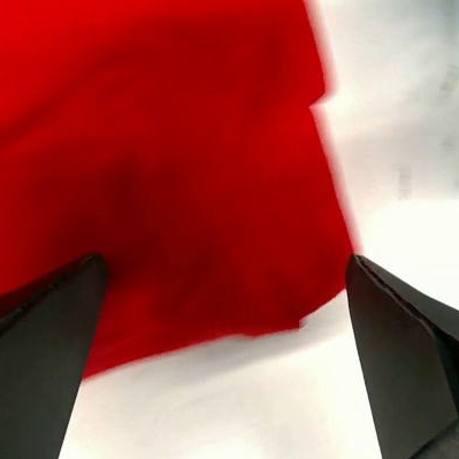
1. how far sideways is the fabric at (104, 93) from the tool tip
1.5 inches to the left
2. gripper pushed 2 inches where it points... still short of the fabric?
no
